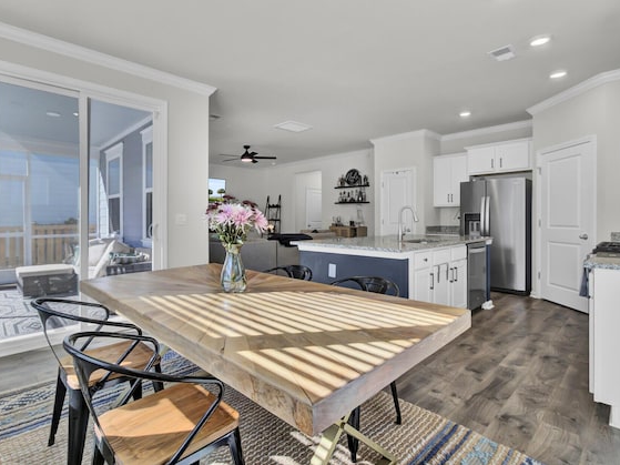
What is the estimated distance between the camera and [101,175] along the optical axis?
3.22 metres

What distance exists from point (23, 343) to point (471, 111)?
5932 millimetres

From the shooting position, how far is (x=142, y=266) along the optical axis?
3.53 metres

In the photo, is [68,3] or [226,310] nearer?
[226,310]

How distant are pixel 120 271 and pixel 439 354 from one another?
10.2 ft

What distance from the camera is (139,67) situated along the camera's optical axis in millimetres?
3347

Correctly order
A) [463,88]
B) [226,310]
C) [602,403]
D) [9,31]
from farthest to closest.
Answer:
1. [463,88]
2. [9,31]
3. [602,403]
4. [226,310]

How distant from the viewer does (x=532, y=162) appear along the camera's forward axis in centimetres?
507

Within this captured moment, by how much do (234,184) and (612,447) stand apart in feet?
29.0

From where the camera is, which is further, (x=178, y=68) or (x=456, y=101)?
(x=456, y=101)

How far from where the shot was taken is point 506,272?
529 centimetres

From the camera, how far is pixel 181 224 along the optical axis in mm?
3703

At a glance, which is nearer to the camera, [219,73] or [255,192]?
[219,73]

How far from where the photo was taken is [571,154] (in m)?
4.39

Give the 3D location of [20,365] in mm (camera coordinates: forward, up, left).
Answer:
(2536, -1020, 2219)

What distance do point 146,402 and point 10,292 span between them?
8.16 ft

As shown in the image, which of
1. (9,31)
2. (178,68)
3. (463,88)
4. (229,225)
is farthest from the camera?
(463,88)

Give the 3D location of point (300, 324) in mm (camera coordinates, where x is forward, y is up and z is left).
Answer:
(1170, -314, 36)

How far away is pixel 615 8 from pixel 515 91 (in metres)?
1.67

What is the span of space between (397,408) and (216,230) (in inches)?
53.7

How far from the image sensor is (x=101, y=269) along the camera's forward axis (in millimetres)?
3251

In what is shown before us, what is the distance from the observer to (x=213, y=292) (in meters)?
1.67

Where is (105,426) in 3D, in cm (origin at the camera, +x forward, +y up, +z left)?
(106, -61, 65)
